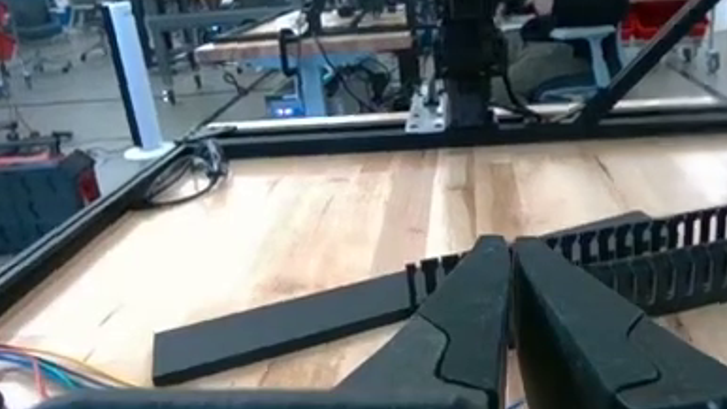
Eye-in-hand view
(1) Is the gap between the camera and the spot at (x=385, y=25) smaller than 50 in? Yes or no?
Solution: No
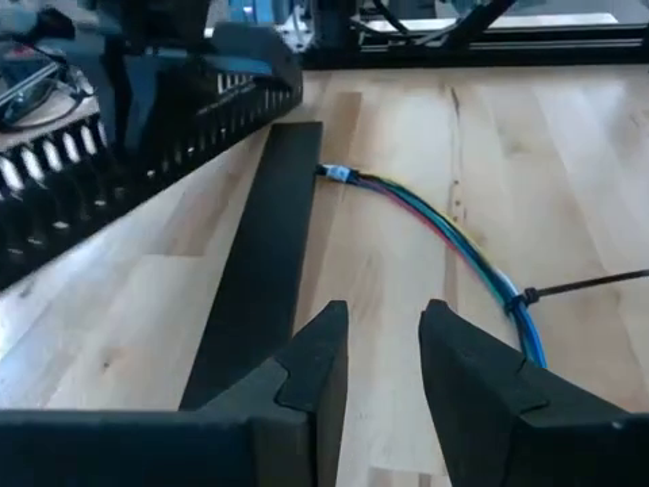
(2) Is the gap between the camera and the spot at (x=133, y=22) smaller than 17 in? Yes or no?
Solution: Yes
